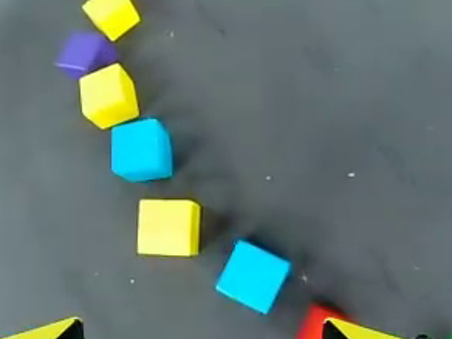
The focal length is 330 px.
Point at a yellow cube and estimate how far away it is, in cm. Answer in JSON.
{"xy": [167, 220], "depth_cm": 17.6}
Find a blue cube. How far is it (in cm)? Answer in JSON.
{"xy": [254, 274], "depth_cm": 16.7}
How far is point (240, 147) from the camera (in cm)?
20.7
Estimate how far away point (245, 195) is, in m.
0.203
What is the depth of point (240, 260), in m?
0.170
